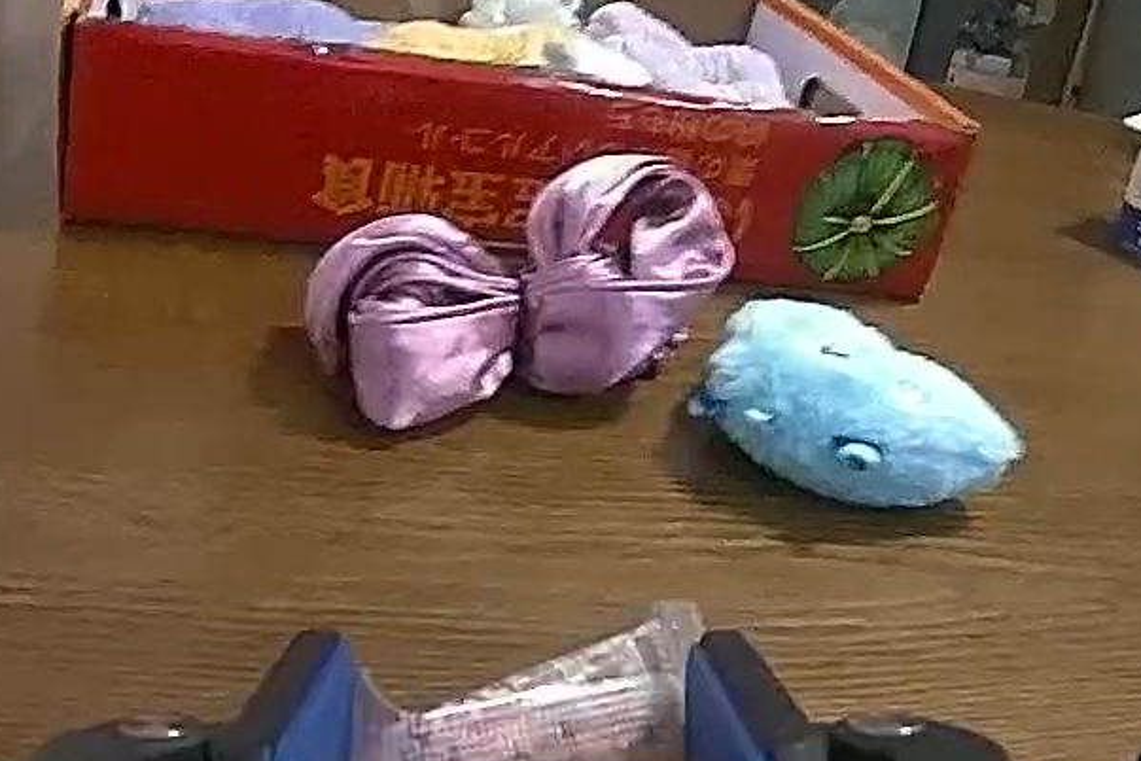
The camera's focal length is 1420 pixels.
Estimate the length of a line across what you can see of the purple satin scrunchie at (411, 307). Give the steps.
True size ~ 12.5 cm
Edges: (319, 354), (726, 237)
Size in pixels = sqrt((726 - 319)**2 + (354 - 237)**2) = 423 px
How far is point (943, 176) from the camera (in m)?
0.516
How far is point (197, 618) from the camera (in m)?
0.292
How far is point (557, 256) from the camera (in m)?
0.415
